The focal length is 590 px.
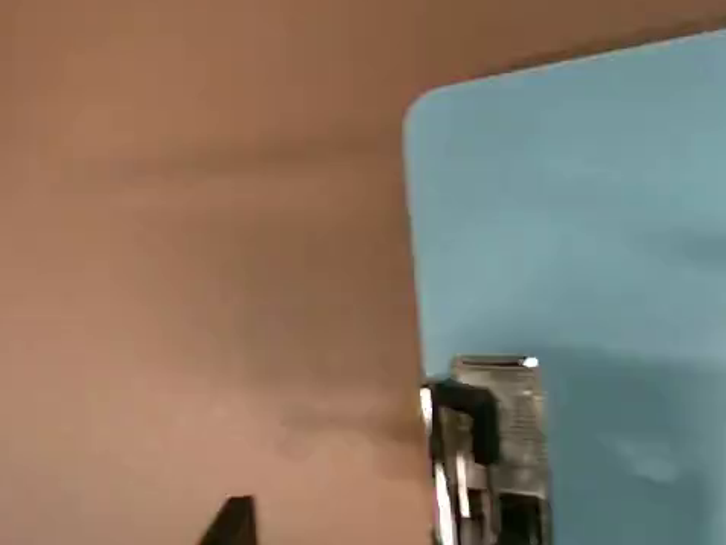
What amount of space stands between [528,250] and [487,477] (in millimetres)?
55

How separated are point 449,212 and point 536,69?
0.131ft

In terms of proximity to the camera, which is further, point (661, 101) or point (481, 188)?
point (481, 188)

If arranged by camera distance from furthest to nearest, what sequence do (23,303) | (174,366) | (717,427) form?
(23,303) > (174,366) > (717,427)

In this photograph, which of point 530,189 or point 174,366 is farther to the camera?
point 174,366

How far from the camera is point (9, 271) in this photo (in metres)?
0.256

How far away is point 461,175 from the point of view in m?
0.151

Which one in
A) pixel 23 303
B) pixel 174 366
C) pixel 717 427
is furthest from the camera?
pixel 23 303

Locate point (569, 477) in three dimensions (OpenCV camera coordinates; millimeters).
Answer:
(52, 52, 142)

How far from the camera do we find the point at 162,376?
22.0 cm

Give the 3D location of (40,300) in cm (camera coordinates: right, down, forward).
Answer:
(-13.2, 1.2, 24.9)

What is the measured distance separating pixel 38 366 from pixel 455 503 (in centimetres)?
19.9

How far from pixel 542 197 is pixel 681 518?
0.083m

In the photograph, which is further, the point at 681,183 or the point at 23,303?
the point at 23,303

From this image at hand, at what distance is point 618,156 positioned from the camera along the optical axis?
0.435 feet

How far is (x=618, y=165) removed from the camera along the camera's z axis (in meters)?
0.133

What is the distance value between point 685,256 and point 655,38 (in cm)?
5.0

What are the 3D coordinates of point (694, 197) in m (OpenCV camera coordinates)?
(0.073, -0.017, 0.126)

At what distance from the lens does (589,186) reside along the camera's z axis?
13.6cm

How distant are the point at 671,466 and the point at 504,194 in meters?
0.077

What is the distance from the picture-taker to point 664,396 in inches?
5.16

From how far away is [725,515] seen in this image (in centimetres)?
12.6

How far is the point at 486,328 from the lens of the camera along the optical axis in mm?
150
